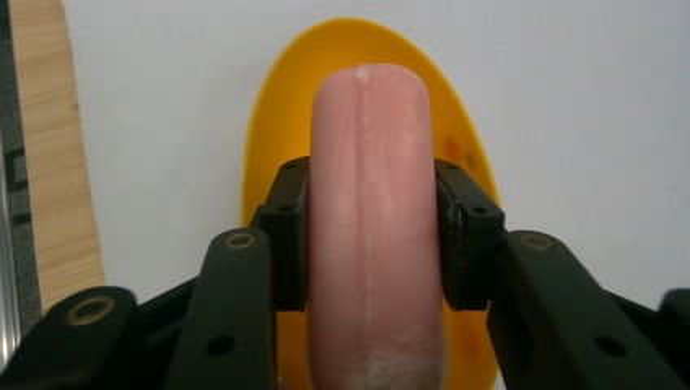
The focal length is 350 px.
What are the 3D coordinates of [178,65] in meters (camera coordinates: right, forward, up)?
(-0.084, 0.176, 0.065)

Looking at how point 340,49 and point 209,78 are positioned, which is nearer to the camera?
point 340,49

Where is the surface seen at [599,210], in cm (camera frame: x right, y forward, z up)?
(11.3, 15.6, -0.7)

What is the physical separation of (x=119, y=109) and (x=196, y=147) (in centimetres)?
4.4

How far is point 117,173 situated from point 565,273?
177mm

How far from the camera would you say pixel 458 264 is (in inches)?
3.14

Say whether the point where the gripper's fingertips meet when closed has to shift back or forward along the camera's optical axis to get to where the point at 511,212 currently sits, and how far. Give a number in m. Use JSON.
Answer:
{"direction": "forward", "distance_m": 0.048}

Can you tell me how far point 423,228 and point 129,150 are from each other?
148 millimetres

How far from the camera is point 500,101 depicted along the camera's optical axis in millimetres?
170

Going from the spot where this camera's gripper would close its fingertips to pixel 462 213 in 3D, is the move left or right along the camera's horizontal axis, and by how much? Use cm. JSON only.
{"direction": "right", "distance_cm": 2.1}

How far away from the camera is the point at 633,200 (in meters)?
0.157

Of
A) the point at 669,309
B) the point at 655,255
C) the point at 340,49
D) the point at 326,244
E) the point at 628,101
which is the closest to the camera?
the point at 669,309

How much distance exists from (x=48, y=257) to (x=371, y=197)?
180 mm

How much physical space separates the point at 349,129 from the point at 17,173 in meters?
1.206

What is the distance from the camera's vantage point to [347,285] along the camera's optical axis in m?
0.078

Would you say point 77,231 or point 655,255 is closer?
point 655,255

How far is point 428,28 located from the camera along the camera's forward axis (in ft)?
0.595

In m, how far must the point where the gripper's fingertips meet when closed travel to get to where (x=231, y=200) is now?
0.075

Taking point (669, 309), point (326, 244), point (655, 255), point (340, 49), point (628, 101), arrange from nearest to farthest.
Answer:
1. point (669, 309)
2. point (326, 244)
3. point (340, 49)
4. point (655, 255)
5. point (628, 101)

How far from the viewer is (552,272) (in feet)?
0.213

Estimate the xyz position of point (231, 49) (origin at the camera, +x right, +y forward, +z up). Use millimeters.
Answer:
(-58, 179, 74)

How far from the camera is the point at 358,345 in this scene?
0.074 metres

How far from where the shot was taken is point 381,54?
121 millimetres

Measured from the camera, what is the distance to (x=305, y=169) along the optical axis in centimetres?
10.9

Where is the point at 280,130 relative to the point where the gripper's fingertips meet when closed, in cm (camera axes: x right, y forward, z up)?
(-2.6, 1.1, 1.7)

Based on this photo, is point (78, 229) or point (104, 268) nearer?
point (104, 268)

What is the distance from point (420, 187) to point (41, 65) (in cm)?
22.9
